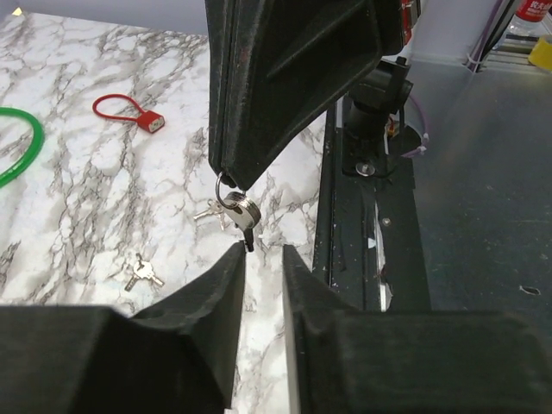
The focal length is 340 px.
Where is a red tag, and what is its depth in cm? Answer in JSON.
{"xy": [530, 15], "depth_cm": 80.6}
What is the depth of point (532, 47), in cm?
80.4
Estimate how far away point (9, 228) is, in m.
0.439
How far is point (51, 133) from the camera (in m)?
0.544
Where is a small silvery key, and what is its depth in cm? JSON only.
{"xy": [142, 269], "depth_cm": 41.7}
